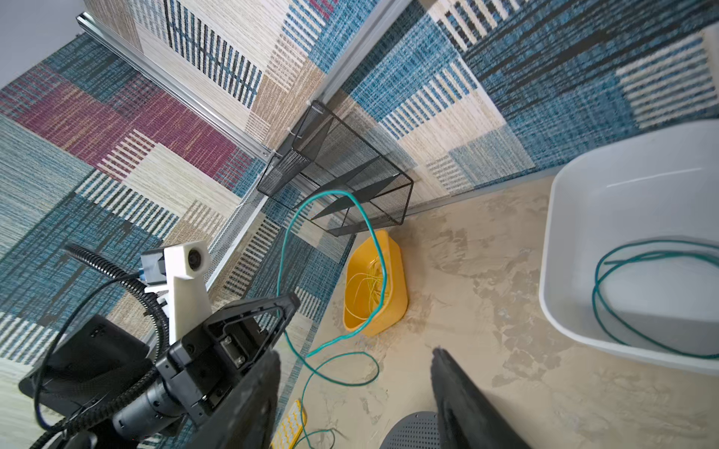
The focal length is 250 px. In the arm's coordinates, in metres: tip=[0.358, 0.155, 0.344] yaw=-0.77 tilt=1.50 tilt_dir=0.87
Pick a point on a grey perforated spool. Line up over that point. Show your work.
Grey perforated spool: pixel (413, 434)
Going straight down, the gripper lands: below the image
Offset right in the image: about -0.173 m
Offset up in the image: about 0.087 m
Image right, in the arm's axes = (cos(yaw), sin(yaw)) = (cos(-0.77), sin(-0.77)) = (0.718, -0.696)
Image up, in the arm's axes = (-sin(yaw), cos(yaw)) = (0.696, 0.718)
Move = offset right * image right + offset up * image up = -0.173 * (0.718, -0.696) + 0.087 * (0.696, 0.718) = (-0.064, 0.183) m
Goal = tip + move = (0.358, 0.155) + (-0.064, 0.183) = (0.294, 0.338) m
Length of the move = sqrt((-0.064)^2 + 0.183^2) = 0.194 m
Lined up already (within 0.02 m)? 0.194 >= 0.02, so no
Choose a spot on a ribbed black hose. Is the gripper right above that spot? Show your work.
Ribbed black hose: pixel (93, 415)
Going straight down, the gripper lands: below the image
Offset right in the image: about -0.259 m
Offset up in the image: about 0.049 m
Image right, in the arm's axes = (cos(yaw), sin(yaw)) = (cos(-0.77), sin(-0.77)) = (0.718, -0.696)
Image up, in the arm's axes = (-sin(yaw), cos(yaw)) = (0.696, 0.718)
Move = offset right * image right + offset up * image up = -0.259 * (0.718, -0.696) + 0.049 * (0.696, 0.718) = (-0.152, 0.215) m
Goal = tip + move = (0.358, 0.155) + (-0.152, 0.215) = (0.206, 0.370) m
Length of the move = sqrt((-0.152)^2 + 0.215^2) = 0.263 m
Lined up (within 0.02 m)? 0.263 >= 0.02, so no
